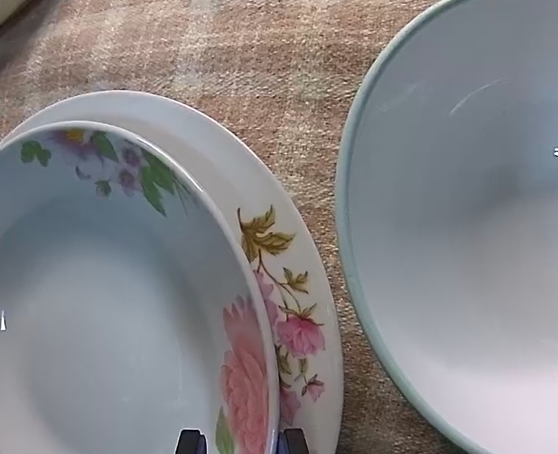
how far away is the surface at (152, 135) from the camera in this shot Roughly 138 millimetres.
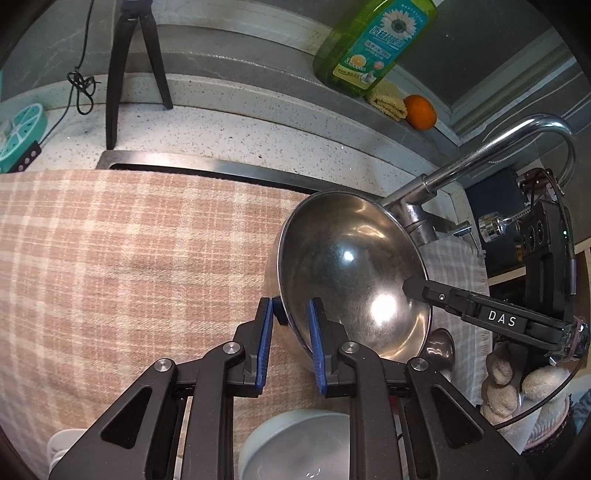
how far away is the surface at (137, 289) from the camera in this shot Roughly 148 millimetres.
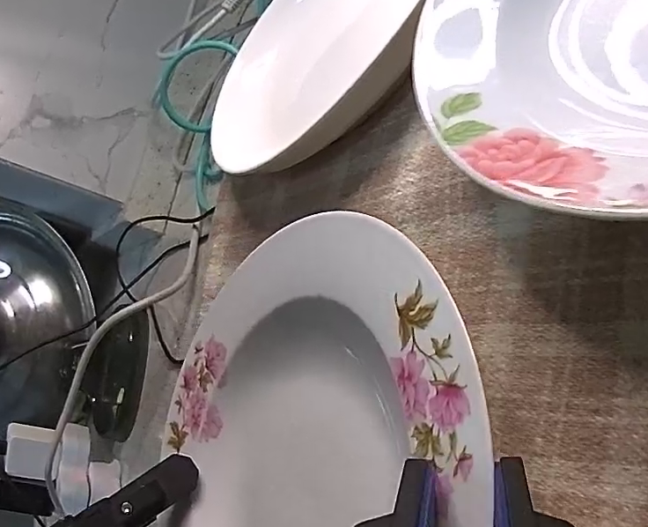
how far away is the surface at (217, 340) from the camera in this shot Roughly 241 millimetres.
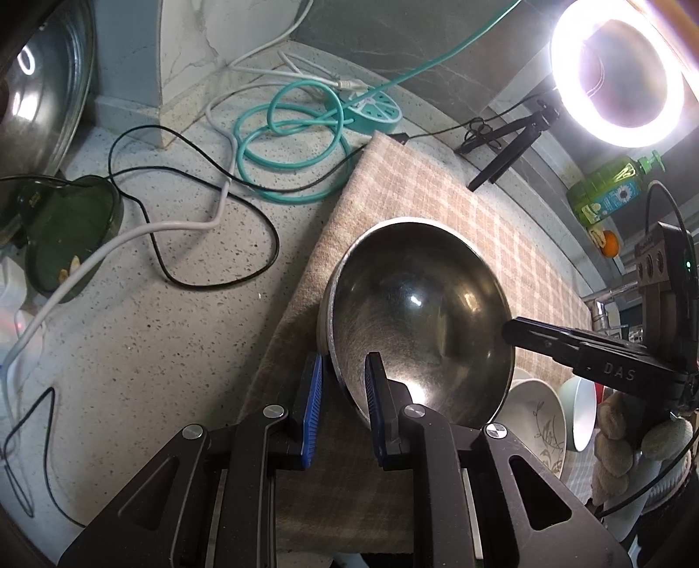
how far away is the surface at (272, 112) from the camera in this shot Roughly 229 millimetres.
